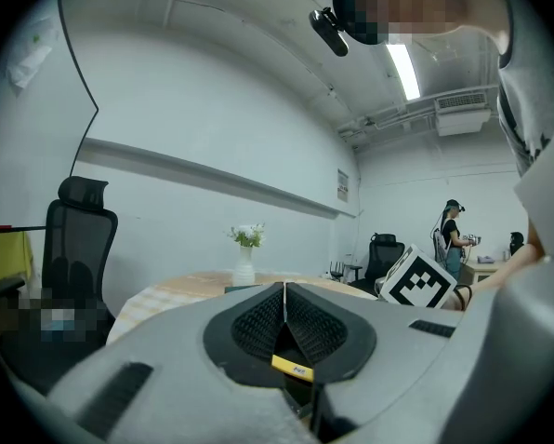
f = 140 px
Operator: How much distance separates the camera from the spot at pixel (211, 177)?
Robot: 47.9 in or so.
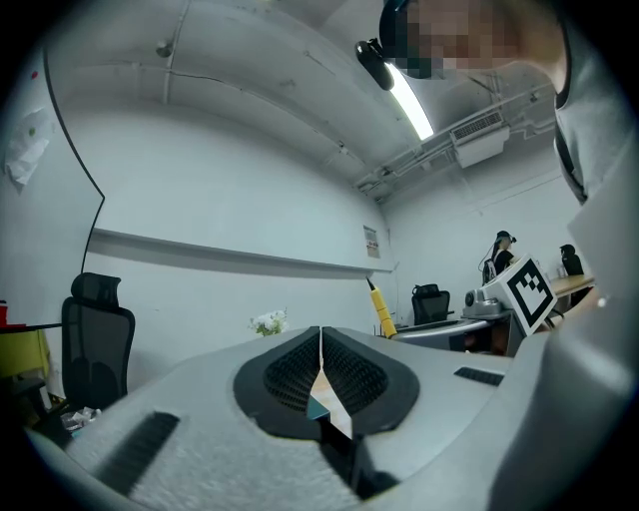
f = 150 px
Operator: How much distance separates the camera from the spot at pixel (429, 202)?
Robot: 96.1 in or so.
